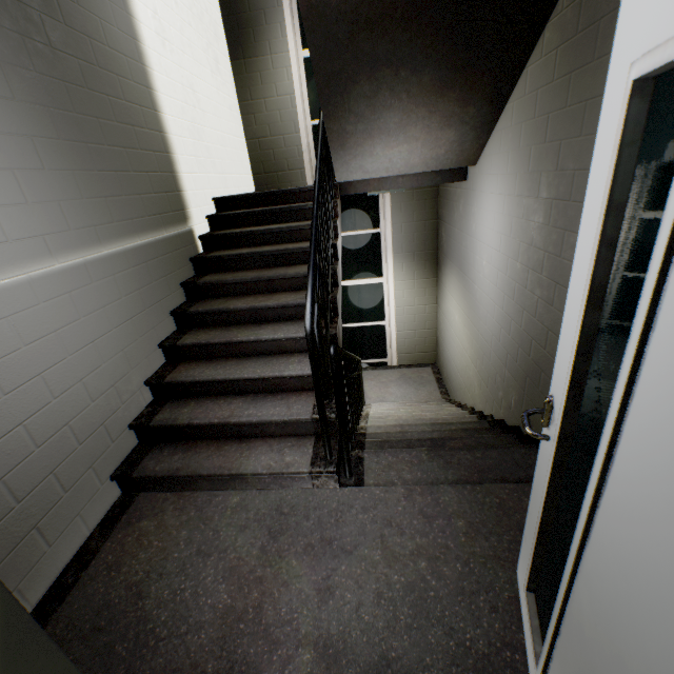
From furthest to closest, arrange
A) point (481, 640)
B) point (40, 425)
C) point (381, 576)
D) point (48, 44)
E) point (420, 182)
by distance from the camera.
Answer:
point (420, 182)
point (48, 44)
point (40, 425)
point (381, 576)
point (481, 640)

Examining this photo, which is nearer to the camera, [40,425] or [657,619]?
[657,619]

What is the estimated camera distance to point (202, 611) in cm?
160

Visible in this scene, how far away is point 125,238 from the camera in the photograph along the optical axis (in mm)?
2527

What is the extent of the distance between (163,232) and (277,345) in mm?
1480

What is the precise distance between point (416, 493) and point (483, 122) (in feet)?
10.1

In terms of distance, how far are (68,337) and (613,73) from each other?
261 cm

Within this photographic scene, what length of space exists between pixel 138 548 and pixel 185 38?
15.7ft

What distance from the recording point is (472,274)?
3994 mm

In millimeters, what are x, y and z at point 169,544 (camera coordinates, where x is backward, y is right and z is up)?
(-1924, -959, -1187)

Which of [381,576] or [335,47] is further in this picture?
[335,47]

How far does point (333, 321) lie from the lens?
284 centimetres

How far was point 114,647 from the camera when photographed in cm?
150

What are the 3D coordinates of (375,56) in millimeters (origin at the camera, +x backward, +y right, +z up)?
(-2258, 258, 1880)

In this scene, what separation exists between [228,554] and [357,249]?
520 cm

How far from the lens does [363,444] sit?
107 inches

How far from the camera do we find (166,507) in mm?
2162

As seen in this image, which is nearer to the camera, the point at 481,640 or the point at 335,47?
the point at 481,640

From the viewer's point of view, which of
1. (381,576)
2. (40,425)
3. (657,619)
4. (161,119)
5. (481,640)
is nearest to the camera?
(657,619)

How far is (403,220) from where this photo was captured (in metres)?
5.68

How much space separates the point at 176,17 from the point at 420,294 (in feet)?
16.1

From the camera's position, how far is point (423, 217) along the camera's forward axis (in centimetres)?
564

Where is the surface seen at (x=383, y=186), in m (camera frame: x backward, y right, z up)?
(-4.03, 0.56, 1.79)
